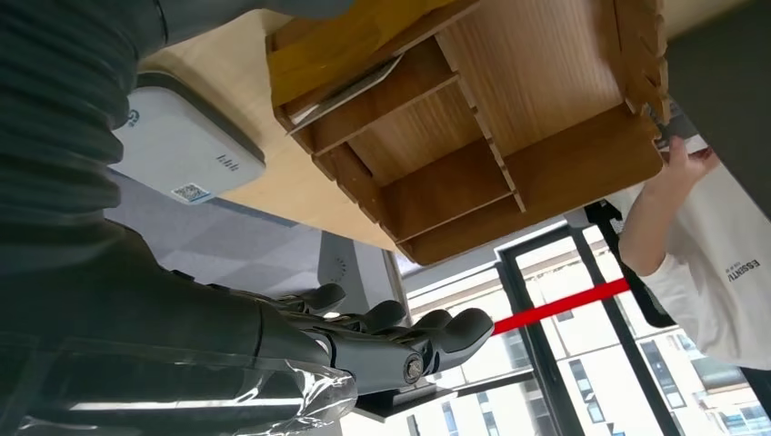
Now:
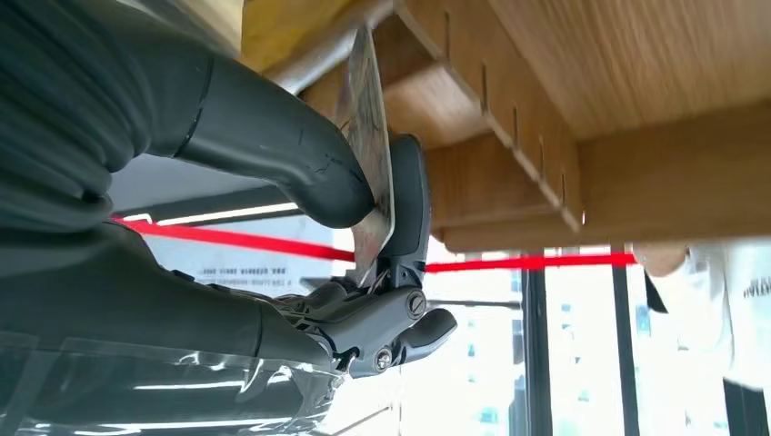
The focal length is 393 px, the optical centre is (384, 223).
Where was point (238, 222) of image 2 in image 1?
hidden
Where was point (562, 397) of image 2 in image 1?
out of view
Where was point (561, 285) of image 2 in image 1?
[566, 344]
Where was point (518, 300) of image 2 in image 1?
[530, 370]
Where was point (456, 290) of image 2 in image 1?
[465, 377]
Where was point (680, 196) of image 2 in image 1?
[614, 152]
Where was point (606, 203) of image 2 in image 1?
[565, 173]
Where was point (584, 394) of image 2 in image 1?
out of view
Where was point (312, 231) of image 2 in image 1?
hidden
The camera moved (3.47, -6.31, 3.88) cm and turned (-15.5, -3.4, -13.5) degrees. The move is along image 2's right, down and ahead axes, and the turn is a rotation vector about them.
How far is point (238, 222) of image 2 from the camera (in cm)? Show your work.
Same point in image 1: hidden, so can't triangulate
Estimated depth ≈ 382.2 cm
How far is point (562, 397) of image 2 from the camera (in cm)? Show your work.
Same point in image 1: out of view, so can't triangulate
Estimated depth ≈ 325.5 cm
